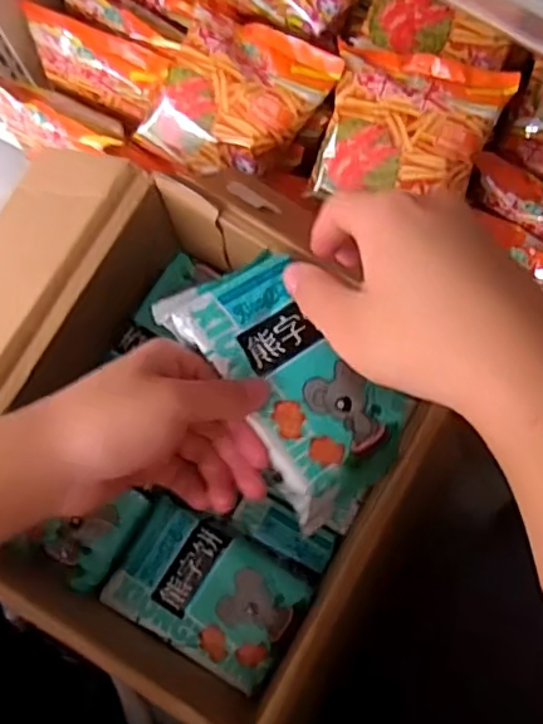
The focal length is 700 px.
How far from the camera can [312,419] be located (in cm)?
39.7

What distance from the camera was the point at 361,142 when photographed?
548 mm

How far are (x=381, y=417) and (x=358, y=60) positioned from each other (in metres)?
0.301

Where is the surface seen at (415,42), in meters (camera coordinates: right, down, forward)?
(0.118, -0.262, 0.575)

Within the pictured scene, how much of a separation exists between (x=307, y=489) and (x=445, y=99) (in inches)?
12.82

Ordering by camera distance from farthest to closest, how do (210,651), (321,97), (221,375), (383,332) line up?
1. (321,97)
2. (210,651)
3. (221,375)
4. (383,332)

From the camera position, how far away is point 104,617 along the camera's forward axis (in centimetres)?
51.1

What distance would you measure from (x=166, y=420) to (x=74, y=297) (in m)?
0.143

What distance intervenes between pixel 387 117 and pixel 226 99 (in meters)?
0.126

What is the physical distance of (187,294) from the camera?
41.2cm

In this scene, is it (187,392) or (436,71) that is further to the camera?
(436,71)

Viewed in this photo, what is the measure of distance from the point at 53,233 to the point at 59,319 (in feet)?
0.198

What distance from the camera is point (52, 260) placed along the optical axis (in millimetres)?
466

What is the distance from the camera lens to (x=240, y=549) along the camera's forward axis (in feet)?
1.728

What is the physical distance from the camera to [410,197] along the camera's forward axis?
0.295 meters

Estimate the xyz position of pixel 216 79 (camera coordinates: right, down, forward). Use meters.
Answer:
(-0.042, -0.221, 0.563)

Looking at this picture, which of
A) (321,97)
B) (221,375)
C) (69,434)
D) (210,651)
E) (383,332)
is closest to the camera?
(383,332)

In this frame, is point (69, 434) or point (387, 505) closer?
point (69, 434)

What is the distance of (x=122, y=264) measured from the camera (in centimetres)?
50.2

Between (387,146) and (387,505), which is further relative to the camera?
(387,146)

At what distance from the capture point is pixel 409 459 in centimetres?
42.5

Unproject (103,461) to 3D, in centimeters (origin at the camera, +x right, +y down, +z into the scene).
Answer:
(-8.1, 4.9, 35.0)

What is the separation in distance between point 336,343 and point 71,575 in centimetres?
31.9
